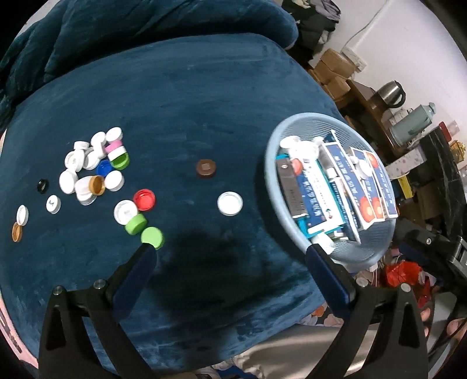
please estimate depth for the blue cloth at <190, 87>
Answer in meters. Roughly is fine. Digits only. 0.31
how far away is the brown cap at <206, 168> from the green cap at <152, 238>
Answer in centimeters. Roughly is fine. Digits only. 12
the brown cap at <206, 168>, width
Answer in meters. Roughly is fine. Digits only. 0.03
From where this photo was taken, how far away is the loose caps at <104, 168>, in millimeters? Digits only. 219
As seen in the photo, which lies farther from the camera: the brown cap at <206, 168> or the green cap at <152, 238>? brown cap
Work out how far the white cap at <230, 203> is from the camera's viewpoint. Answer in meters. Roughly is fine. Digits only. 0.24
